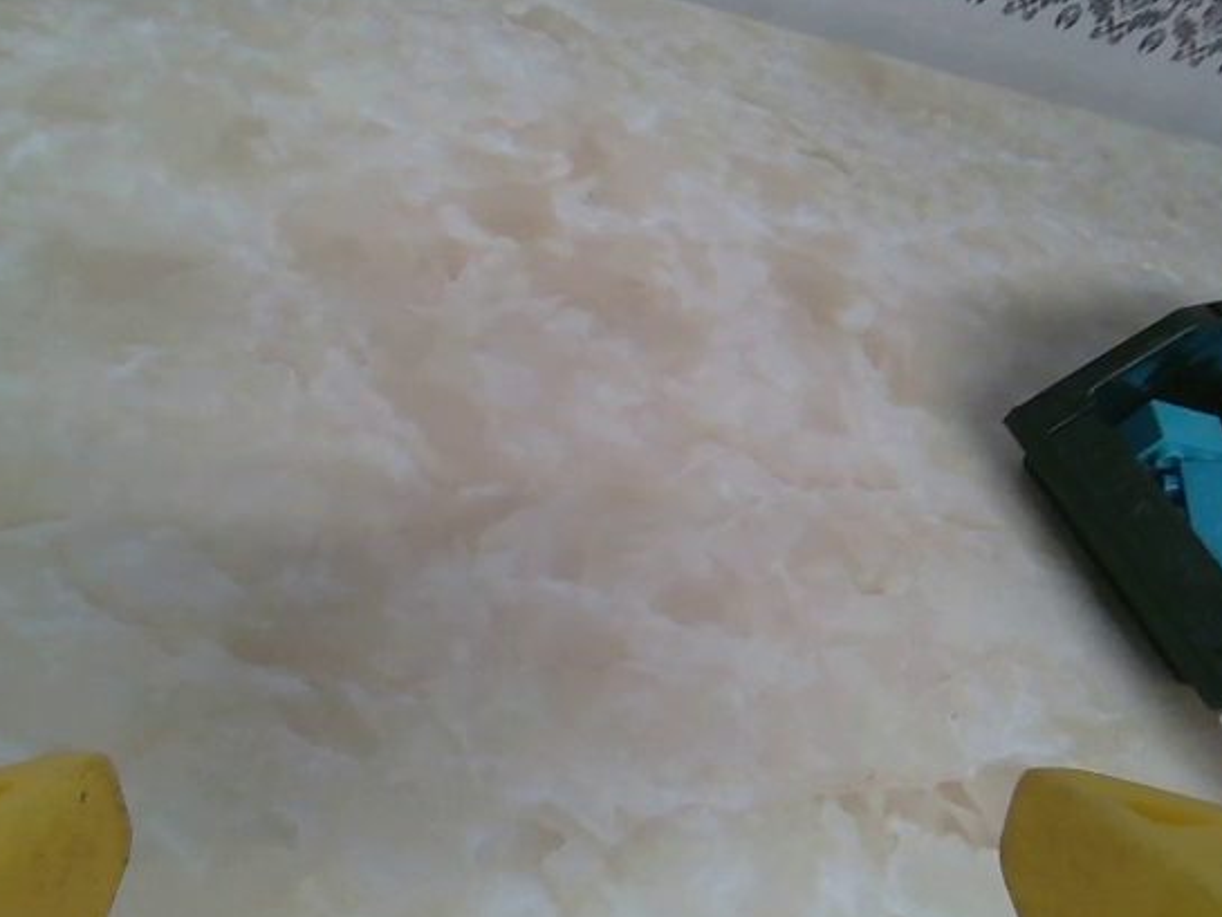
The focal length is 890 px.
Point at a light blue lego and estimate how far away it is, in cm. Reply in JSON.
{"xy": [1169, 433], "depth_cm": 33.9}
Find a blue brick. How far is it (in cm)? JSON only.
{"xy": [1214, 487], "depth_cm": 32.9}
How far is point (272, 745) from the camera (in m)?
0.230
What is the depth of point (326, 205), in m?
0.338
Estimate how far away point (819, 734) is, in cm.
27.2
